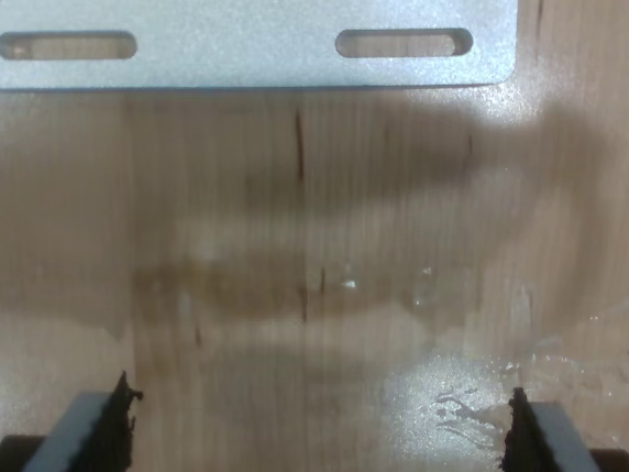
Q1. how far behind pixel (x=276, y=83), depth-wise, is pixel (x=508, y=425)? Roughly is fine.
A1. Close to 26 millimeters.

Q2. i need the depth for pixel (x=165, y=140)
Roughly is fine.
A2. Roughly 154 millimeters.

Q3. Compute the depth of pixel (x=50, y=129) in camera coordinates. Roughly is fine.
A3. 153 millimeters or so.

